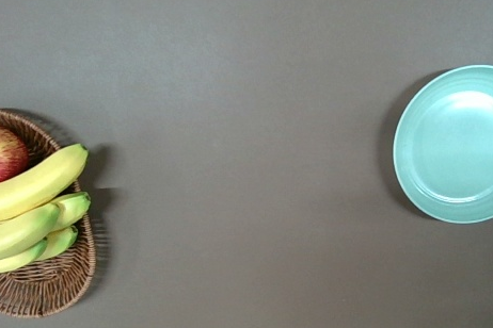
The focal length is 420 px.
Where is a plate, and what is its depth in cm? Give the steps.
Location: (473, 132)
Edge pixels: (472, 65), (472, 222)
Apparent size = 222 - 65 = 157 px
Real size: about 19.8 cm
Depth = focal length * real size / apparent size = 420 * 19.8 / 157 = 53.0 cm
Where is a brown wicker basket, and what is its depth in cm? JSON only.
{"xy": [42, 289], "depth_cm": 56.7}
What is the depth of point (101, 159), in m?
0.534
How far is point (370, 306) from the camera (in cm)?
60.0
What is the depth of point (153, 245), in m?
0.568
